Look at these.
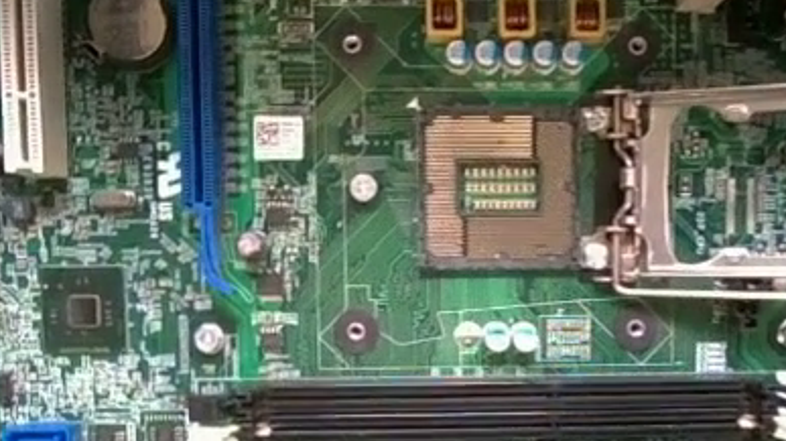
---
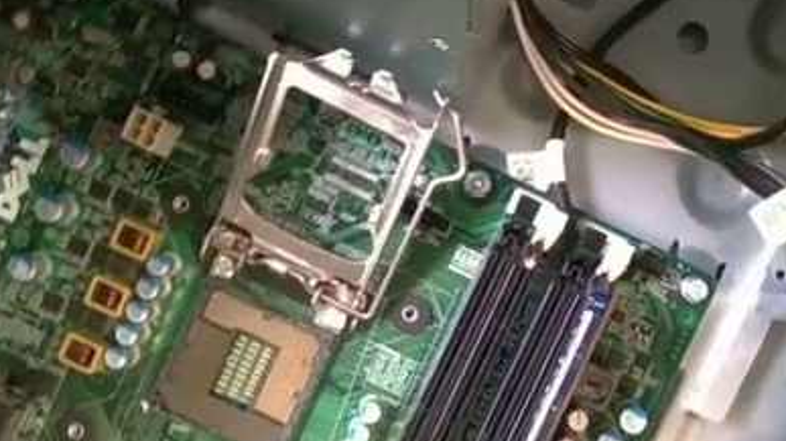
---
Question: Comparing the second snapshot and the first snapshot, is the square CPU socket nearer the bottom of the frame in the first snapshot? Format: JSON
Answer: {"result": "no"}

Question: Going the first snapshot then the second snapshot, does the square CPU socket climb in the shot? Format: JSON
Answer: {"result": "no"}

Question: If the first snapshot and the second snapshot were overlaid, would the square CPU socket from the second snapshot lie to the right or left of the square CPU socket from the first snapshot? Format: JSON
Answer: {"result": "left"}

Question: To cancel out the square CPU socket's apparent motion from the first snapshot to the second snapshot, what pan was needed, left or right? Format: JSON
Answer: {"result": "left"}

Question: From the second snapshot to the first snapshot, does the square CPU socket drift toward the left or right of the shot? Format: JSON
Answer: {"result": "right"}

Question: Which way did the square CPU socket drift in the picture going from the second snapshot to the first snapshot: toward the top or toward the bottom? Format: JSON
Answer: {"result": "toward the top"}

